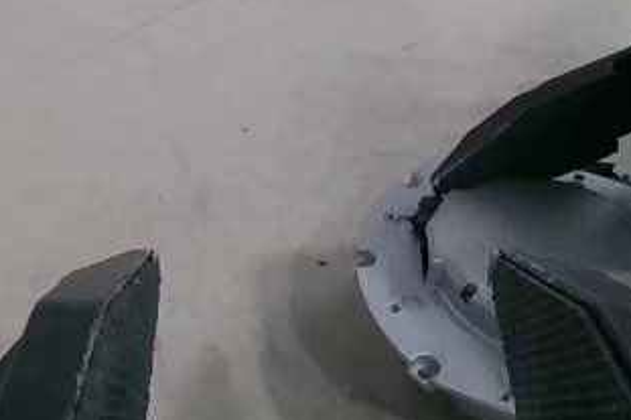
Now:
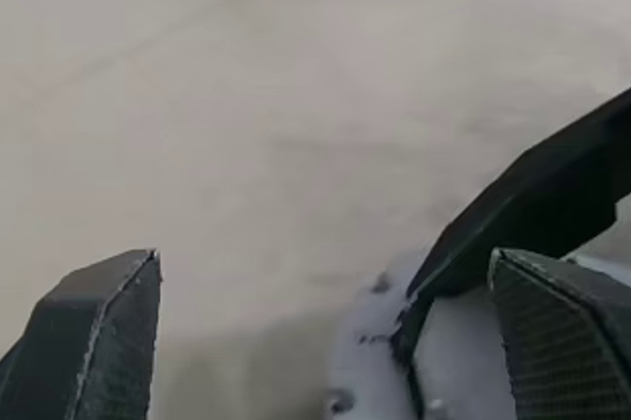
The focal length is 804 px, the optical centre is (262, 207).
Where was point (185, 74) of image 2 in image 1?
[266, 5]
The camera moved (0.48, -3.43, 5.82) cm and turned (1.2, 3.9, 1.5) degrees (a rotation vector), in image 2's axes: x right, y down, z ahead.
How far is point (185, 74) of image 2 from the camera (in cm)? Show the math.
Same point in image 1: (266, 5)
Lens distortion: small
Corrected for the turn = (266, 5) rotated by (-1.2, -3.9, -1.5) degrees = (206, 23)
Disparity in y = 23 - 74 = -51 px
Pixels from centre = 23 - 207 = -184 px
Depth = (focal length * move down - pixels from centre * move ahead) / disparity = (804 * (-3.43) - (-184) * 5.82) / (-51) = (-2757.72 - (-1070.88)) / (-51) = -1686.84 / (-51) = 33.1 cm
